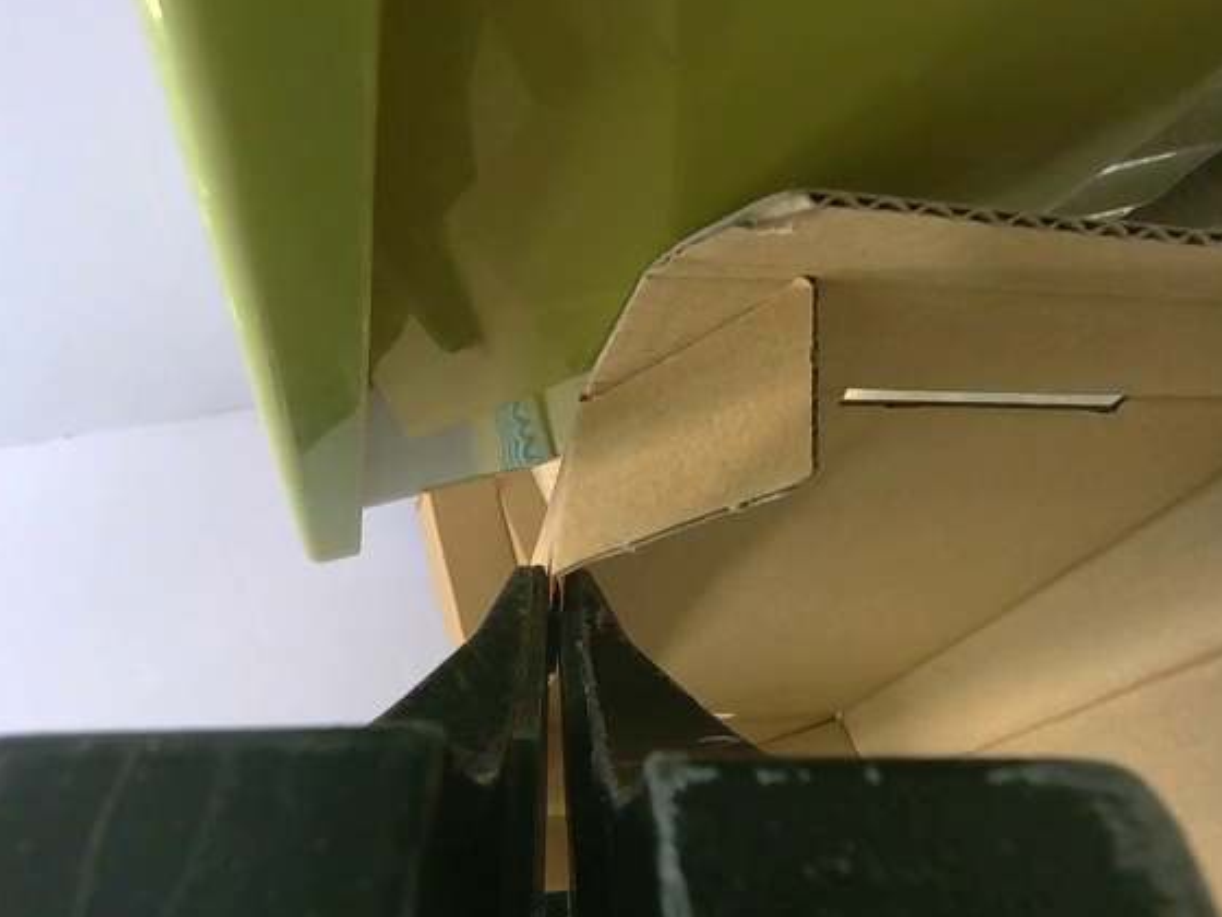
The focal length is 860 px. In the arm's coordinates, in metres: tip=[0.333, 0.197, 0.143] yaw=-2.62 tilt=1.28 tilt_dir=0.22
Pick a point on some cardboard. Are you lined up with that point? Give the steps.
Cardboard: at (991, 560)
Where the gripper would land, going straight down: (931, 510)
Offset right in the image ≈ -0.008 m (measured in the arm's xy plane; from this camera angle, the point appears right of the landing spot)
Offset up in the image ≈ -0.026 m
Image right, in the arm's axes = (cos(yaw), sin(yaw)) = (cos(-2.62), sin(-2.62)) = (-0.867, -0.498)
Image up, in the arm's axes = (-sin(yaw), cos(yaw)) = (0.498, -0.867)
Move = offset right * image right + offset up * image up = -0.008 * (-0.867, -0.498) + (-0.026) * (0.498, -0.867) = (-0.006, 0.027) m
Target = tip + move = (0.333, 0.197) + (-0.006, 0.027) = (0.327, 0.224) m
Length of the move = sqrt((-0.006)^2 + 0.027^2) = 0.028 m
Lined up (within 0.02 m)? 0.028 >= 0.02, so no
